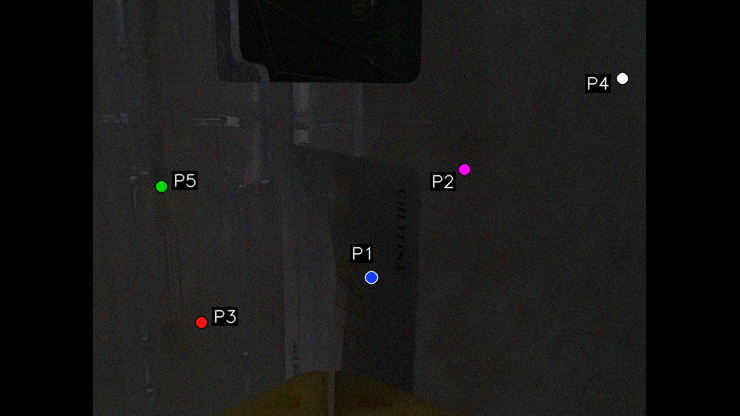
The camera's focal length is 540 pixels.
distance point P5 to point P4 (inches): 9
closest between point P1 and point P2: point P1
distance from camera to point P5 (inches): 8
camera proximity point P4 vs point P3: point P3
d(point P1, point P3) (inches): 5
